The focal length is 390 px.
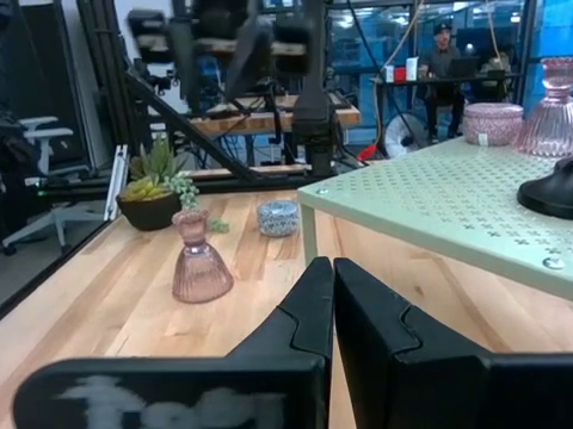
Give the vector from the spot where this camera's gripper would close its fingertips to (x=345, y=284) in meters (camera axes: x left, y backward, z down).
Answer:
(0.002, 0.019, -0.003)

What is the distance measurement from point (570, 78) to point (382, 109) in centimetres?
325.0

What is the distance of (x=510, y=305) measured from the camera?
0.374 m

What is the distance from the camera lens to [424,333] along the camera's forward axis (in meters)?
0.065

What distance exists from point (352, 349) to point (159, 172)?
22.97 inches

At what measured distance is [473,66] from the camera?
3.291 m

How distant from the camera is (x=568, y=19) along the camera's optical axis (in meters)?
3.464

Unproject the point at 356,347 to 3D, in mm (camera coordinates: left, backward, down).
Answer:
(-15, -83, 28)

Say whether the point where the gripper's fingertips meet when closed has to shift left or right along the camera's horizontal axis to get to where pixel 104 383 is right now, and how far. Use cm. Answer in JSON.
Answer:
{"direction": "left", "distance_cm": 3.2}

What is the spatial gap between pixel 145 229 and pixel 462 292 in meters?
0.464

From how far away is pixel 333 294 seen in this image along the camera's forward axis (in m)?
0.085

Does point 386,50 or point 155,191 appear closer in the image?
point 155,191

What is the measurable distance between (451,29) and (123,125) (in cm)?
350.2

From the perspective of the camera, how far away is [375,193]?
0.308m

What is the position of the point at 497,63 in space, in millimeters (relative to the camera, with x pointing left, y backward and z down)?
(-1853, -3334, -1328)

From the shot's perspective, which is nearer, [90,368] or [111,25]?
[90,368]

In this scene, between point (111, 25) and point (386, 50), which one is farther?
point (386, 50)

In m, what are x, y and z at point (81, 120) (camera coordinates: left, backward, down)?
(1.772, -3.449, -0.812)

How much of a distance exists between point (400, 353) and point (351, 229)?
1.681 feet

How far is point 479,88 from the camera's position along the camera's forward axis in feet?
11.177

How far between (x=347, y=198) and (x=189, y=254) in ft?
0.690

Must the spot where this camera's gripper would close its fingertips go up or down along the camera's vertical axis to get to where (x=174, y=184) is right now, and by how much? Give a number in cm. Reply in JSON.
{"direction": "up", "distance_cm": 6.6}

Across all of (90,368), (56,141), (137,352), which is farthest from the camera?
(56,141)

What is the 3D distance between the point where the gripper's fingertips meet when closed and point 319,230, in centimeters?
46.5

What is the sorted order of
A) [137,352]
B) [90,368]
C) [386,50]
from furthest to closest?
1. [386,50]
2. [137,352]
3. [90,368]

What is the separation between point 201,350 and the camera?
0.357 m

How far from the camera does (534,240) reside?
0.212 metres
